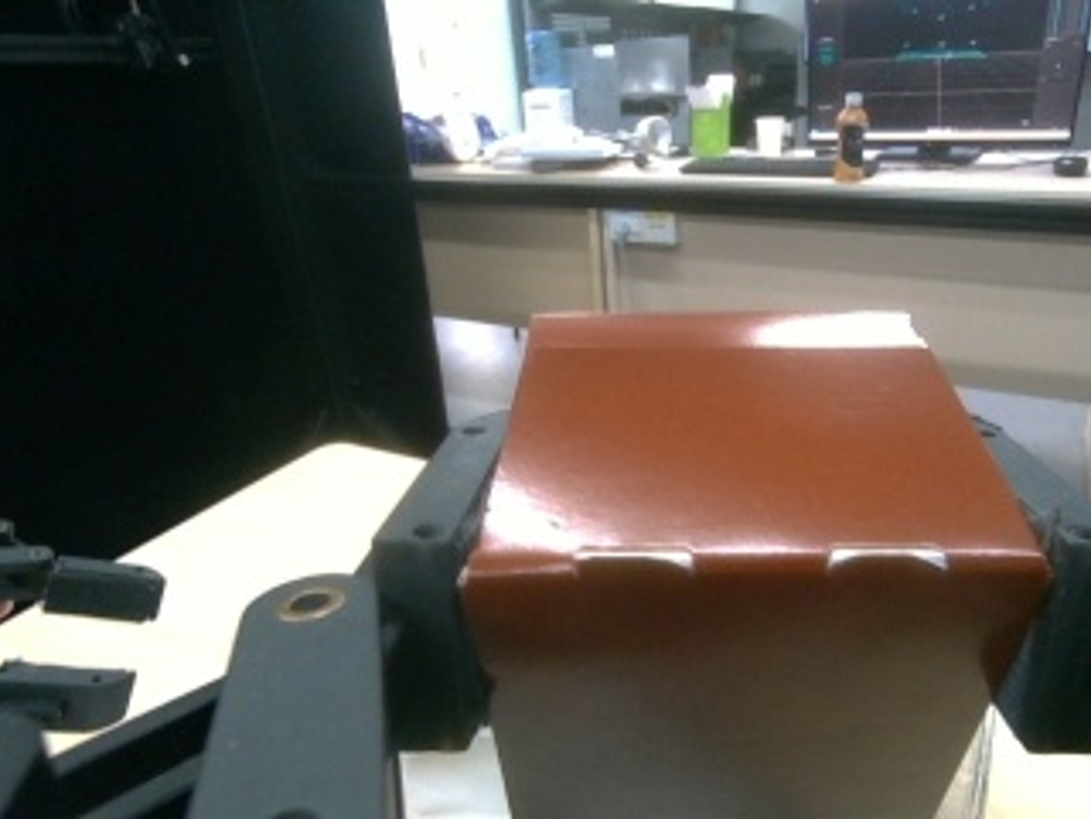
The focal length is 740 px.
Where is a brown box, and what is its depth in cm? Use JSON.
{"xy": [755, 581], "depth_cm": 6.7}
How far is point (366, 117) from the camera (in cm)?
136.8
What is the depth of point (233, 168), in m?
1.397
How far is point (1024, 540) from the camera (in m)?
0.069
